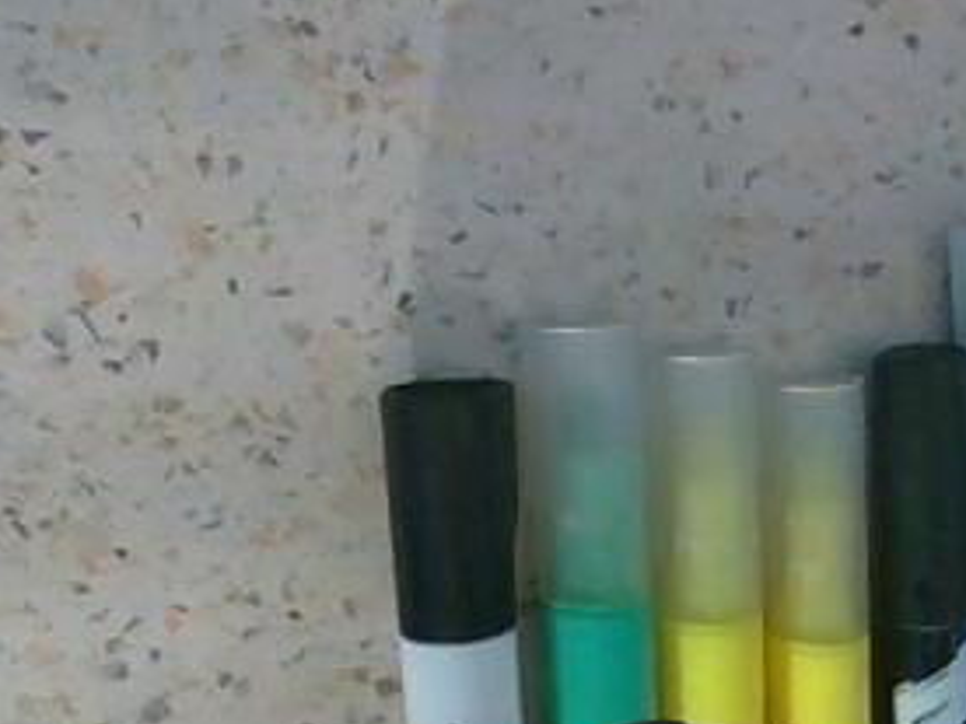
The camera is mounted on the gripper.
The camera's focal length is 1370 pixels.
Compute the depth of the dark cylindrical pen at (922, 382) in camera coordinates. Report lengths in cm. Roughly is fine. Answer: 18 cm.
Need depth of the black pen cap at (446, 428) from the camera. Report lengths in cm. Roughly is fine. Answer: 16 cm.
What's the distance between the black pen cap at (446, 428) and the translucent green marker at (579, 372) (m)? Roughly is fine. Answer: 0.02 m.
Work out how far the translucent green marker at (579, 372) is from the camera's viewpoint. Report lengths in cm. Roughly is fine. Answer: 17 cm.
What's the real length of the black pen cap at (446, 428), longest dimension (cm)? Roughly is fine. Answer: 3 cm.
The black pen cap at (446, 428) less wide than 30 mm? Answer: Yes.
